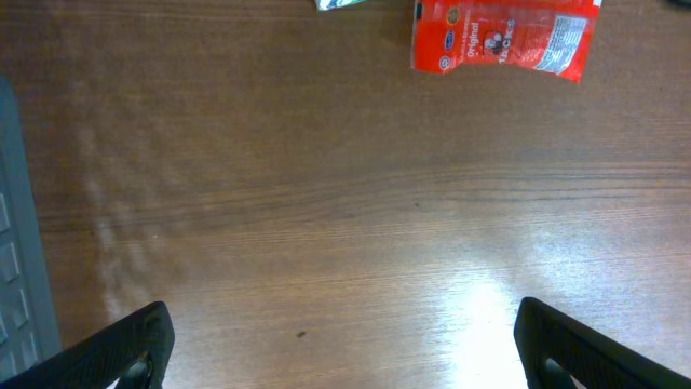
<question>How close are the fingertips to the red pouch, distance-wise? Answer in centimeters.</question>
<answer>27.0 centimetres</answer>
